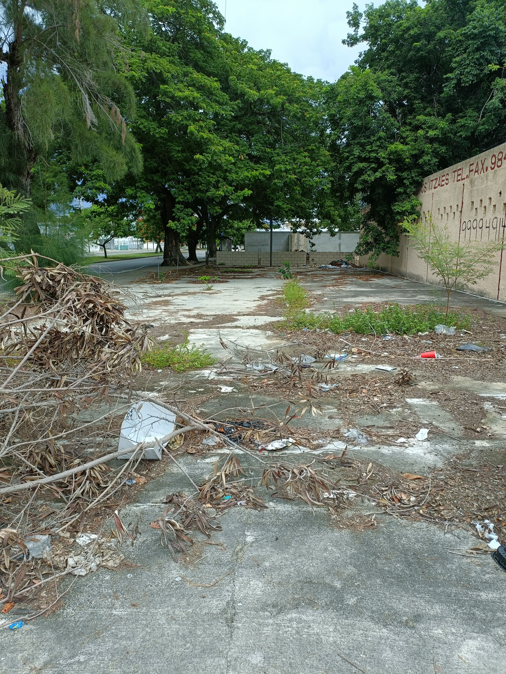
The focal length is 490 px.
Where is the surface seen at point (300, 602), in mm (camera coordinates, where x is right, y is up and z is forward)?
(188, -1046, 1935)

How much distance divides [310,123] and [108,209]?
921 cm

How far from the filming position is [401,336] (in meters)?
6.81

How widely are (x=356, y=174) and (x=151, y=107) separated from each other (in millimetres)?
7514

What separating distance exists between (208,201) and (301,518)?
60.9 ft

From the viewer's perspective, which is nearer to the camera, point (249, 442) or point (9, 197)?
point (249, 442)

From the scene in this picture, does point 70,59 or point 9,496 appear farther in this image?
point 70,59

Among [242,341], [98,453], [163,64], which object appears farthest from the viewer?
[163,64]

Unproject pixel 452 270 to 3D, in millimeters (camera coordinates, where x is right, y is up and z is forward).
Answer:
(2848, 946, 7039)

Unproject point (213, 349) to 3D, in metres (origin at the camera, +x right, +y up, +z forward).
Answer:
(-0.49, -0.16, 6.16)

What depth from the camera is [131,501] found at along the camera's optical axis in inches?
106

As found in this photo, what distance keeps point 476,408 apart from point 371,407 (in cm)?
85

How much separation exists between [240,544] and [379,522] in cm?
72

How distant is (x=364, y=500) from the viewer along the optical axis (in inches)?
106

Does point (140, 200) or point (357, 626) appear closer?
point (357, 626)

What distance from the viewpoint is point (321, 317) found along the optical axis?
798cm

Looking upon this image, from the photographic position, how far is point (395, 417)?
12.9 feet

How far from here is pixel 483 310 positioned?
9289mm

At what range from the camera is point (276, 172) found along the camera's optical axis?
17.6 meters

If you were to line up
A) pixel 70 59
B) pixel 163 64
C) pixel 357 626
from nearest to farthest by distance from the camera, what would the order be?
pixel 357 626
pixel 70 59
pixel 163 64

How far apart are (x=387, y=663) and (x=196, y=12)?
777 inches

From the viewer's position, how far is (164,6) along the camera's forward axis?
16.1 meters

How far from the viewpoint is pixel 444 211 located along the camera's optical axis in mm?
14156
